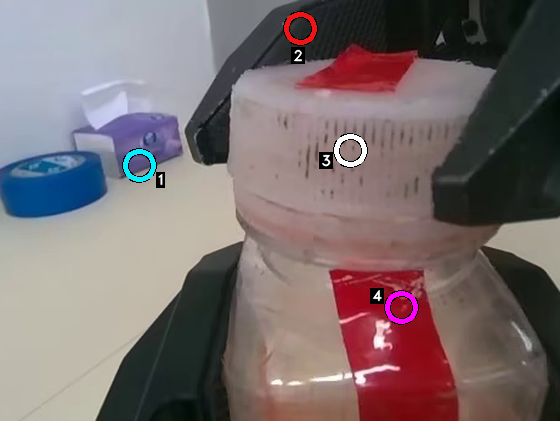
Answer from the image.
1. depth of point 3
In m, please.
approx. 0.056 m
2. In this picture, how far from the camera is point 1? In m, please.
approx. 0.670 m
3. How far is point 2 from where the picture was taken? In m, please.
approx. 0.091 m
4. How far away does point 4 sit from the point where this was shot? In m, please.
approx. 0.059 m
